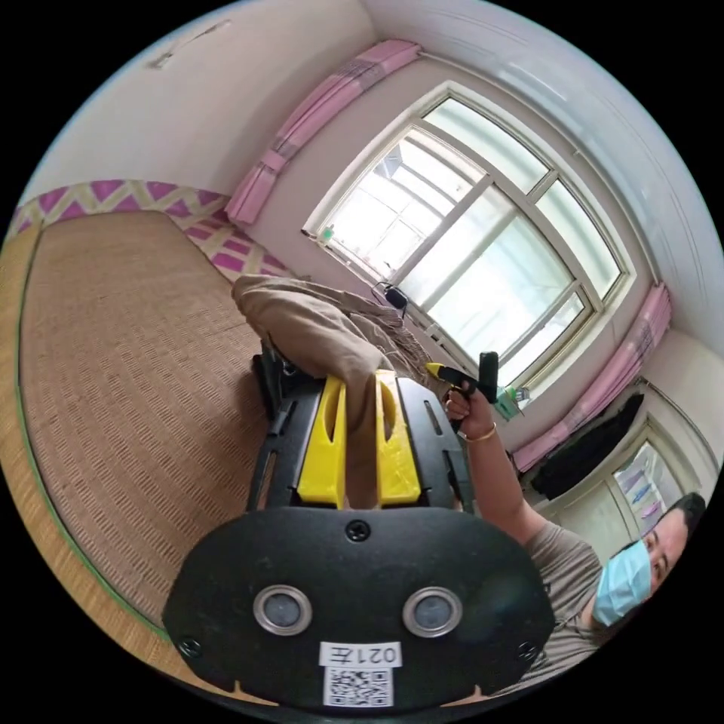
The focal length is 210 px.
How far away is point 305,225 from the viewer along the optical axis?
4.766 ft

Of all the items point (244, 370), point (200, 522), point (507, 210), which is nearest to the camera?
point (200, 522)

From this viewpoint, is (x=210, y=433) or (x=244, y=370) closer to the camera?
(x=210, y=433)

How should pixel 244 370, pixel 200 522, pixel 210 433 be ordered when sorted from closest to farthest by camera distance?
pixel 200 522 → pixel 210 433 → pixel 244 370

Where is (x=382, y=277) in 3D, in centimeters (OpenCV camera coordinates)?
(15.5, -73.9, 164.4)

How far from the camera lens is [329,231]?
1.501m

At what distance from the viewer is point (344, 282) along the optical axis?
5.250 ft

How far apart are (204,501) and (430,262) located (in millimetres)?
1856

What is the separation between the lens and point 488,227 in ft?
4.273

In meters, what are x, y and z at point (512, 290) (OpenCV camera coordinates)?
(1.238, -0.648, 1.451)

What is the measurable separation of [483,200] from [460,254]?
52.3cm

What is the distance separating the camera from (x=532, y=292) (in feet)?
4.604

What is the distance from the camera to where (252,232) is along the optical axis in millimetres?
1533

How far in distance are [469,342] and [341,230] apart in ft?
4.756

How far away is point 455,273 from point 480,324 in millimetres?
481

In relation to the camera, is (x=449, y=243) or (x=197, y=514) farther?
(x=449, y=243)

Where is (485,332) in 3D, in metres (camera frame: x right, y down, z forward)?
(1.043, -0.306, 1.643)

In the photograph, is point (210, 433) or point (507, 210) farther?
point (507, 210)

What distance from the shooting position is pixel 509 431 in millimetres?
1756

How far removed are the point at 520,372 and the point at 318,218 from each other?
88.50 inches

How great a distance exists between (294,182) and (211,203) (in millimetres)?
781

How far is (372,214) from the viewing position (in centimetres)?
147.3

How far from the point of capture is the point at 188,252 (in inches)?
32.24
